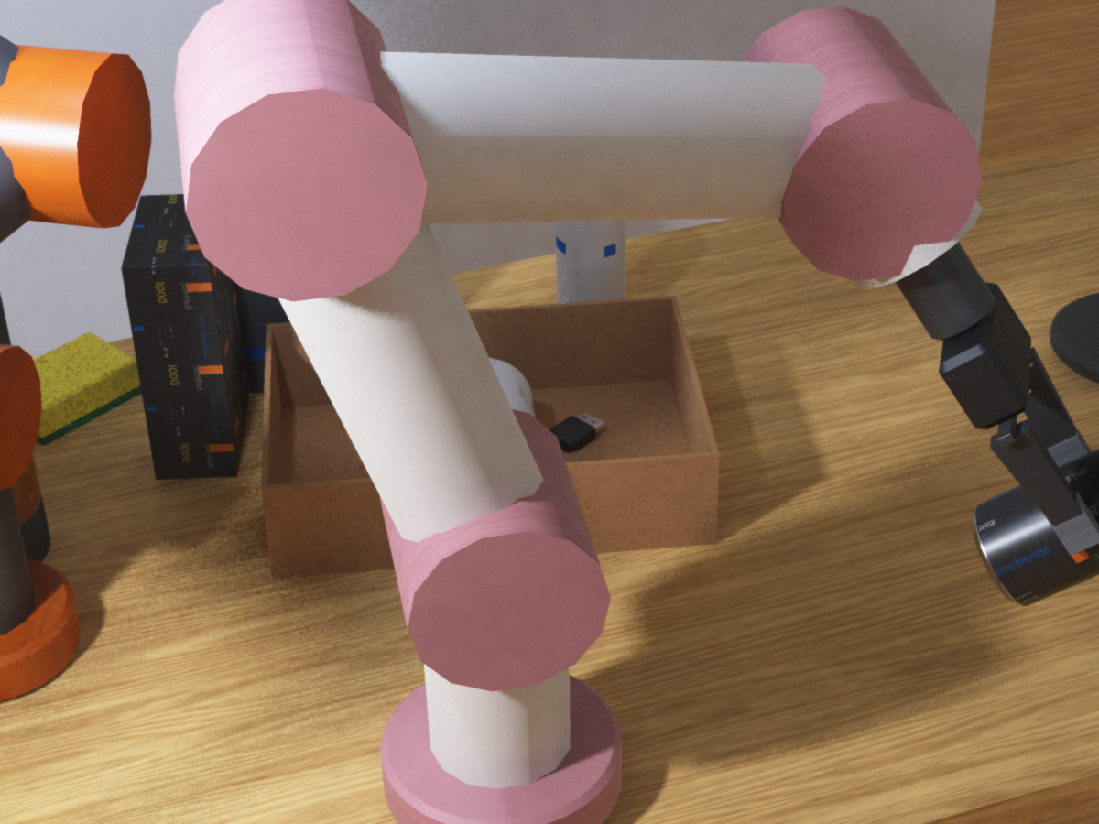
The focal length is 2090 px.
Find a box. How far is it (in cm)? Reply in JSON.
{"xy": [184, 345], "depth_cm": 142.8}
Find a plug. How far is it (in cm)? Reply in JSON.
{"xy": [577, 431], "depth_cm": 150.5}
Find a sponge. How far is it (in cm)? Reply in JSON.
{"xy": [82, 384], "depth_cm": 154.0}
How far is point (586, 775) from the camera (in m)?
1.20
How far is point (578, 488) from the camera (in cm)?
138.1
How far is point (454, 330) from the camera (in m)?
1.03
